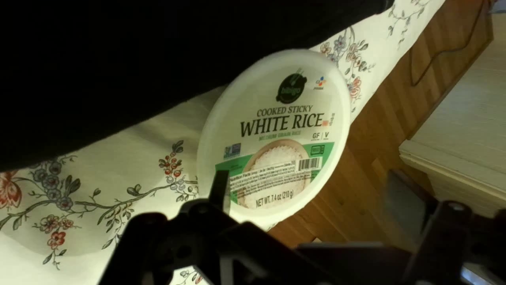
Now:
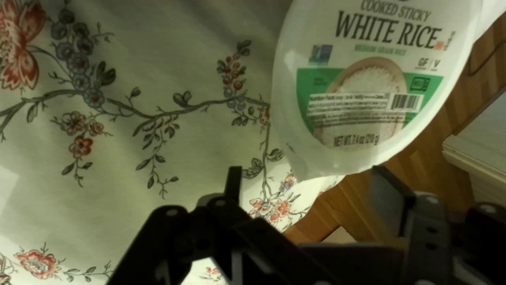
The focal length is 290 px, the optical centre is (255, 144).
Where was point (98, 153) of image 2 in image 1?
[70, 241]
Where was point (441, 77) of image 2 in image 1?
[332, 143]
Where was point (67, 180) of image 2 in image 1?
[47, 267]
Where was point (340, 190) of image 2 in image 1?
[312, 204]
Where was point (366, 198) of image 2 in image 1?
[337, 208]
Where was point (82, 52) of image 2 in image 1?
[53, 174]
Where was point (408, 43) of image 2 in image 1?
[301, 126]
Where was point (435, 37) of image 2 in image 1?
[320, 119]
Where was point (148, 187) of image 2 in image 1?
hidden
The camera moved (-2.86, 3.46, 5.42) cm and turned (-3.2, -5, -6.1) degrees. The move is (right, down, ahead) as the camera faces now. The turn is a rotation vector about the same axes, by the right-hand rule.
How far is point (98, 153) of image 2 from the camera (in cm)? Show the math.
Match in image 1: (70, 241)
Lens distortion: small
With the camera's turn undone = (70, 241) rotated by (3.2, 5, 6.1) degrees = (98, 202)
Disparity in y = 202 - 153 = 49 px
Pixels from centre = 202 - 144 = 58 px
Depth = (focal length × move down - pixels from centre × move ahead) / disparity = (290 × 3.46 - 58 × 5.42) / 49 = (1003.4 - 314.36) / 49 = 689.04 / 49 = 14.1 cm
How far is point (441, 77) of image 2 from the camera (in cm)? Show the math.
Match in image 1: (332, 143)
Lens distortion: small
With the camera's turn undone = (332, 143) rotated by (3.2, 5, 6.1) degrees = (360, 136)
Disparity in x = 360 - 441 = -81 px
Pixels from centre = 360 - 255 = 105 px
Depth = (focal length × move right - pixels from centre × move ahead) / disparity = (290 × (-2.86) - 105 × 5.42) / (-81) = (-829.4 - 569.1) / (-81) = -1398.5 / (-81) = 17.3 cm
